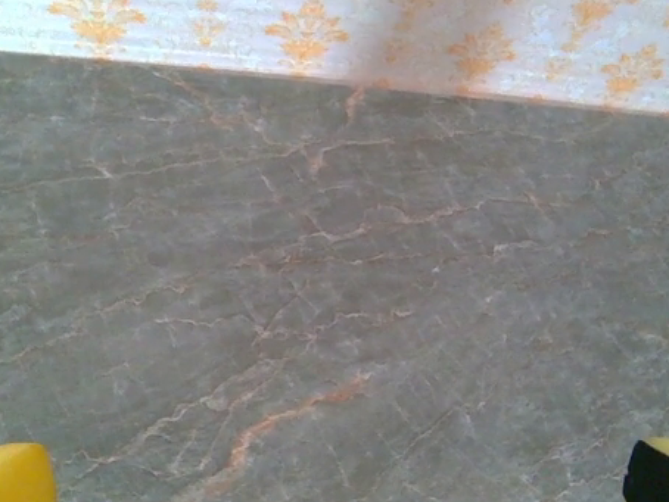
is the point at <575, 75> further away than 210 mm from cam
Yes
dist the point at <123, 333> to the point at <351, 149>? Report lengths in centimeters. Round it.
21
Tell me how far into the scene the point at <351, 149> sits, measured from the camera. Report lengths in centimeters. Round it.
42
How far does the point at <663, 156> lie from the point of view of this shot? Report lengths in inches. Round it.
20
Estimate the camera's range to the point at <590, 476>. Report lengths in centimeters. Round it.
32
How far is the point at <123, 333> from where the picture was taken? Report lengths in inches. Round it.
12
